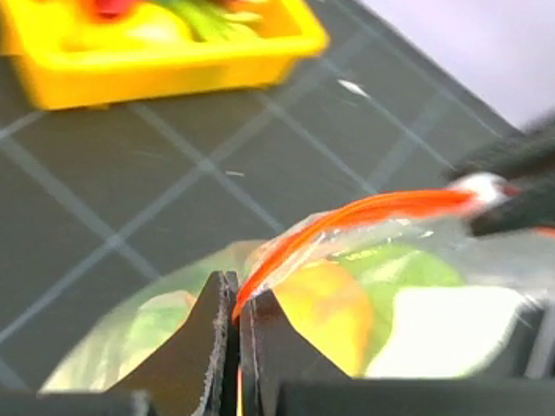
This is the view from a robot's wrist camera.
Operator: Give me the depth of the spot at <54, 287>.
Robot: roughly 36.6 centimeters
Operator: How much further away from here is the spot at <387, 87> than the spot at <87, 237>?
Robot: roughly 24.3 centimeters
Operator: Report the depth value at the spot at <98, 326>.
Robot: roughly 36.5 centimeters
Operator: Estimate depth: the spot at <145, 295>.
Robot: roughly 38.9 centimeters
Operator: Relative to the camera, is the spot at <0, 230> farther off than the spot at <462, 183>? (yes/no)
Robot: yes
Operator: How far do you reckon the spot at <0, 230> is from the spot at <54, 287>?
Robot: roughly 4.9 centimeters
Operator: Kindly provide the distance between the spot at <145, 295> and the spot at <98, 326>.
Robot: roughly 3.7 centimeters
